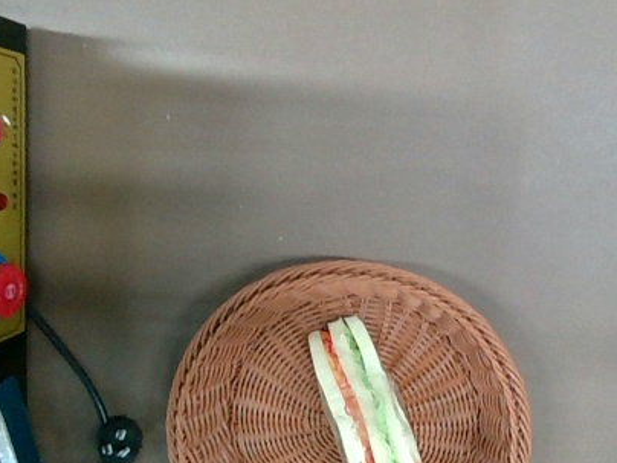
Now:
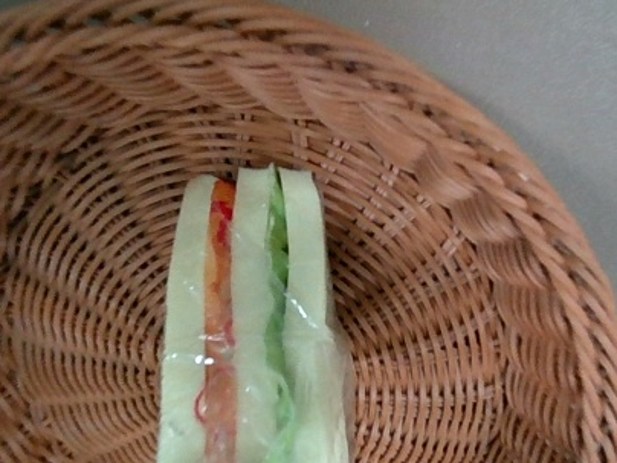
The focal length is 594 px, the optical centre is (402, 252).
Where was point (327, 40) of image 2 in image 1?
[351, 266]
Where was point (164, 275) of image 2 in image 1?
[305, 382]
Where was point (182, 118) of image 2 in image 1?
[296, 311]
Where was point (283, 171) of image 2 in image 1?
[346, 319]
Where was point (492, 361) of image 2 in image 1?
[462, 373]
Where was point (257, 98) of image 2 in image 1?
[327, 294]
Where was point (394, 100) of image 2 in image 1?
[380, 278]
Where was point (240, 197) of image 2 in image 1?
[332, 334]
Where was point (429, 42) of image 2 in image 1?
[387, 248]
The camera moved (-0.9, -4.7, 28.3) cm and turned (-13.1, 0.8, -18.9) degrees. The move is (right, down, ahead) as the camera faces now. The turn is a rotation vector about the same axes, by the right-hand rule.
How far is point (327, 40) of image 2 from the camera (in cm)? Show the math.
In image 1: (351, 266)
Lens distortion: small
Corrected for the turn = (351, 266) rotated by (13.1, -0.8, 18.9) degrees = (362, 112)
Shift in y = 112 − 40 = 72 px
Pixels from centre = 112 − 252 = -140 px
Depth = (focal length × move down − pixels from centre × move ahead) / shift = (594 × (-4.7) − (-140) × 28.3) / 72 = (-2791.8 − (-3962)) / 72 = 1170.2 / 72 = 16.3 cm
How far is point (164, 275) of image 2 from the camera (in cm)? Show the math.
In image 1: (305, 382)
Lens distortion: small
Corrected for the turn = (305, 382) rotated by (13.1, -0.8, 18.9) degrees = (284, 208)
Shift in x = 284 − 164 = 120 px
Pixels from centre = 284 − 402 = -118 px
Depth = (focal length × move right − pixels from centre × move ahead) / shift = (594 × (-0.9) − (-118) × 28.3) / 120 = (-534.6 − (-3339.4)) / 120 = 2804.8 / 120 = 23.4 cm
